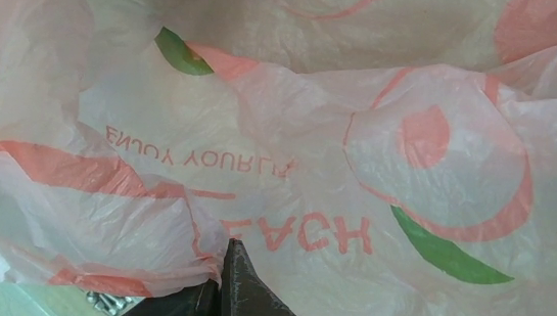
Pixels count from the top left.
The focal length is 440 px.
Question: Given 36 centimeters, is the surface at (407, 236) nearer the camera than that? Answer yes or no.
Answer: Yes.

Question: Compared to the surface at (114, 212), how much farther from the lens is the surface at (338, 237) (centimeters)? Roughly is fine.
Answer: 12 centimeters.

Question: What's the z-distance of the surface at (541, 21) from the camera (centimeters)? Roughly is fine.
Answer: 20 centimeters.

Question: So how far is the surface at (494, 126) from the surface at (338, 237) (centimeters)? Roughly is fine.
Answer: 9 centimeters.

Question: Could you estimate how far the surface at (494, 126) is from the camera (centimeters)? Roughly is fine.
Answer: 20 centimeters.

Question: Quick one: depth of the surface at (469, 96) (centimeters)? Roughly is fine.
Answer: 20 centimeters.

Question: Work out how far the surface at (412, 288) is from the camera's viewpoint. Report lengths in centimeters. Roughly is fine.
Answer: 22 centimeters.

